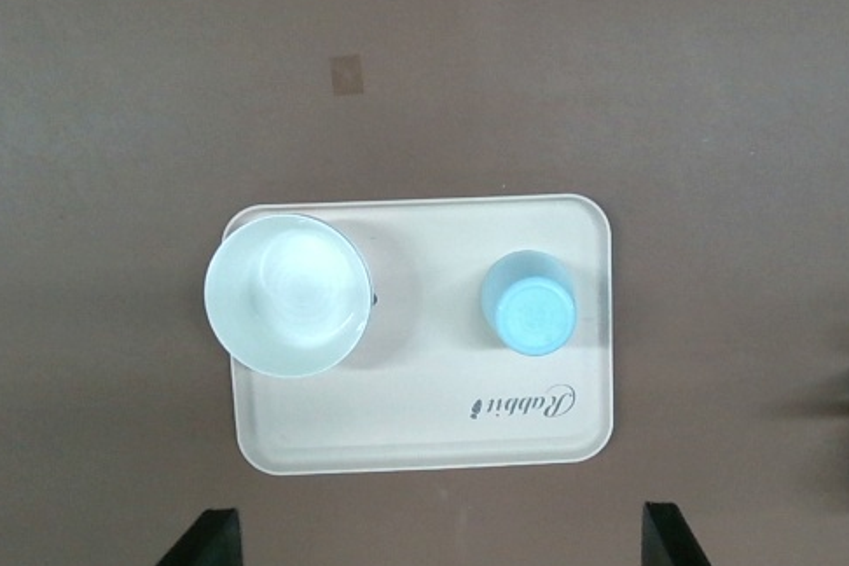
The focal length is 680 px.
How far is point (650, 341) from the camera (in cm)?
55.8
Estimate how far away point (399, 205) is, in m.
0.537
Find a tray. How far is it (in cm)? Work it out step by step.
Position in the image: (430, 393)
Edges: (417, 201), (426, 468)
Size in the image = √((426 - 417)² + (468 - 201)²) = 267 px
Real size ≈ 22.1 cm
Distance = focal length · real size / size in the image = 680 · 22.1 / 267 = 56.3 cm
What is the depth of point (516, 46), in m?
0.525
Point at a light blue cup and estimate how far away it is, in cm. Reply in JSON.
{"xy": [526, 287], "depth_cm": 43.2}
